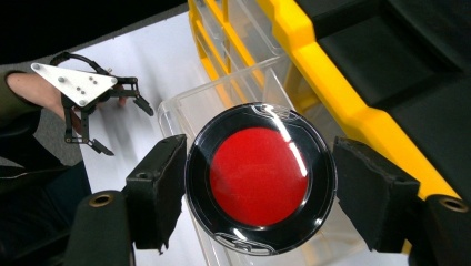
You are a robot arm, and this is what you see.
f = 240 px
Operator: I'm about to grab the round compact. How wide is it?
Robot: The round compact: about 51 millimeters.
